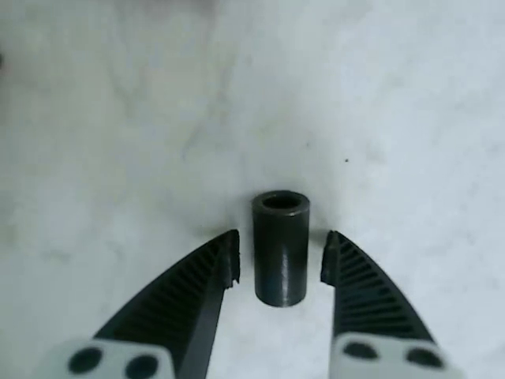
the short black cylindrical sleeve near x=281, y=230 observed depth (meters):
0.108
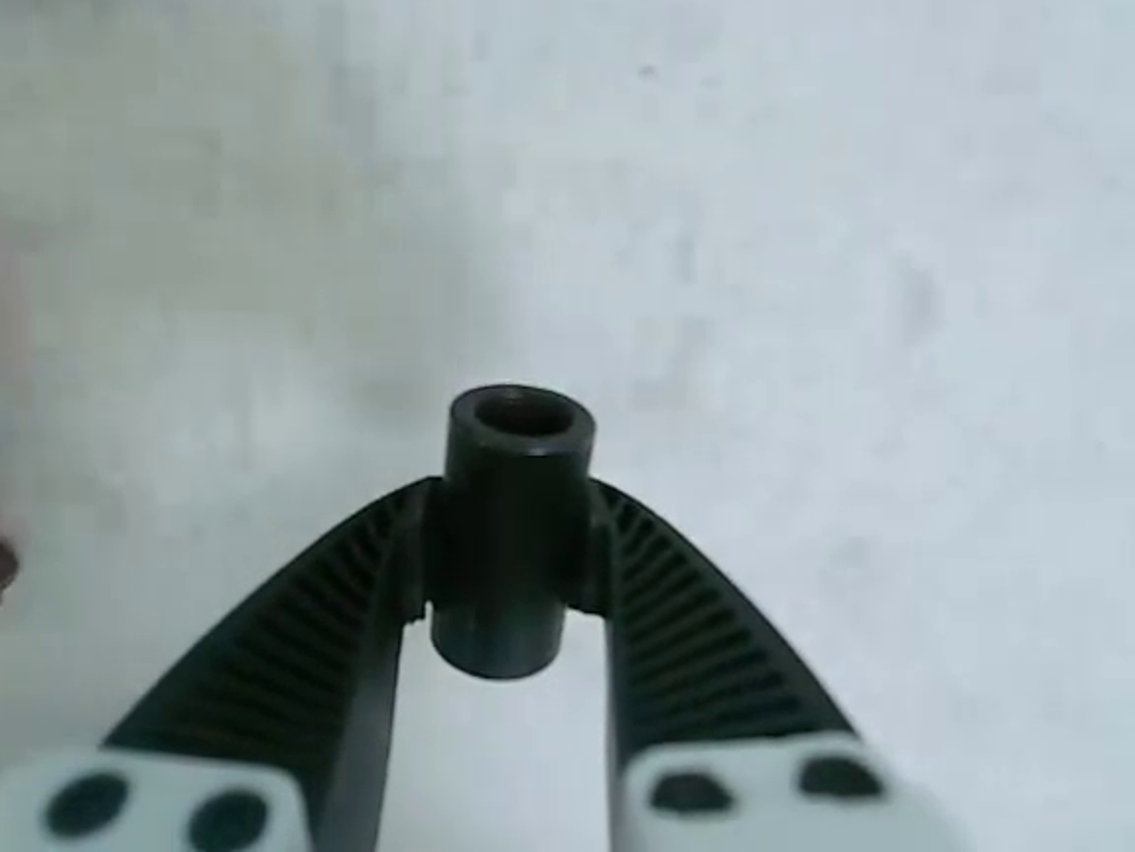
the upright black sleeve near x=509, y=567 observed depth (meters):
0.116
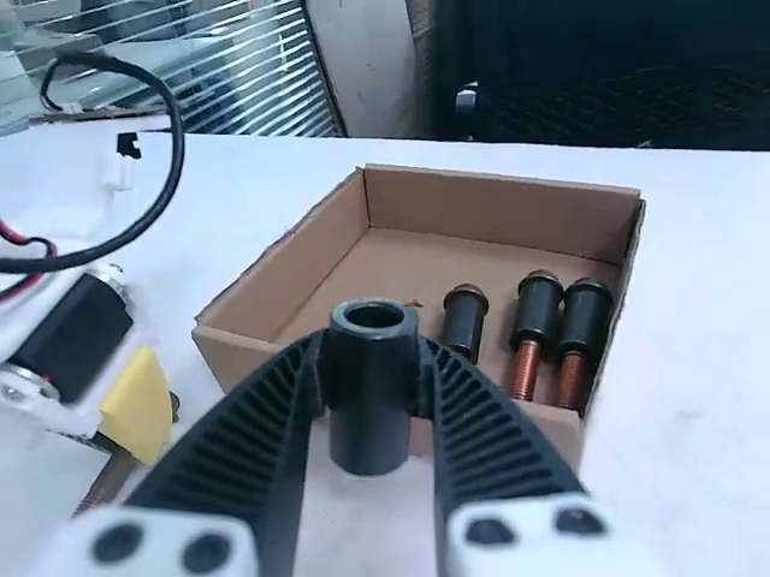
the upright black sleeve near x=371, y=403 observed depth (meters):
0.116
